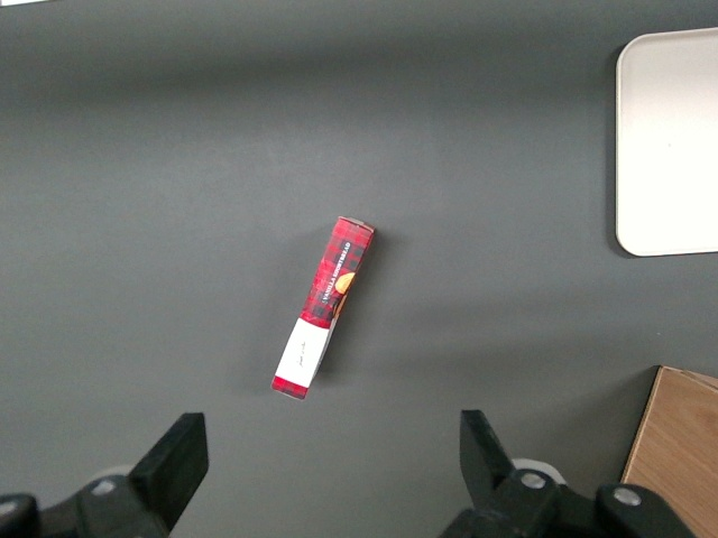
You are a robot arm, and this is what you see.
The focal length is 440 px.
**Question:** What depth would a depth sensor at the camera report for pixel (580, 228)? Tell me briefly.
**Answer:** Roughly 543 mm from the viewpoint.

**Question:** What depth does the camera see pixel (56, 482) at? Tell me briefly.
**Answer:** 609 mm.

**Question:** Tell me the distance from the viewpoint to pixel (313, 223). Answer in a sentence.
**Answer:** The camera is 550 mm from pixel (313, 223).

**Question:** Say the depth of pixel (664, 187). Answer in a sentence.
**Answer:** The depth is 534 mm.

